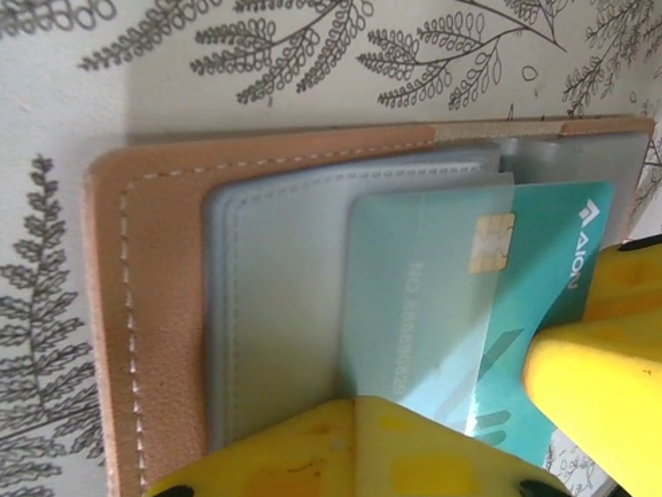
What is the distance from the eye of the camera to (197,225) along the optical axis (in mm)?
66

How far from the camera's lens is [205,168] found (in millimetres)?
65

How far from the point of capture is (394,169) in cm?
8.2

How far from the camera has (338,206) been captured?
0.077m

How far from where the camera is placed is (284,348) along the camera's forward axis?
79mm

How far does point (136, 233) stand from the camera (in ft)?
0.203

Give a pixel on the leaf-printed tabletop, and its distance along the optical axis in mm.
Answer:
(316,46), 72 mm

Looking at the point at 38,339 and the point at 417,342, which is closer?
the point at 38,339

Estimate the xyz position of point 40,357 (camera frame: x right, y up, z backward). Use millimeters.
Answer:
(-34, -13, -62)

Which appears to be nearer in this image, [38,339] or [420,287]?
[38,339]

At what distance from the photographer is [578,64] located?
0.396ft

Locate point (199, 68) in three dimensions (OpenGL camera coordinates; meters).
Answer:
(-0.016, 0.022, -0.062)

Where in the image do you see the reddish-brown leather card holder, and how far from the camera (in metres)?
[156,355], 0.069 metres

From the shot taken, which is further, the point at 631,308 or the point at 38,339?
the point at 631,308

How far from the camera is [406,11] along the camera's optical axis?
8.0 centimetres

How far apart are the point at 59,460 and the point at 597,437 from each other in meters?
0.090

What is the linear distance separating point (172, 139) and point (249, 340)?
0.030 meters

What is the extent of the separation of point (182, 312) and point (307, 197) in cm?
2.3

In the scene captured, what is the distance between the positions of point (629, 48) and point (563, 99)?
0.110ft
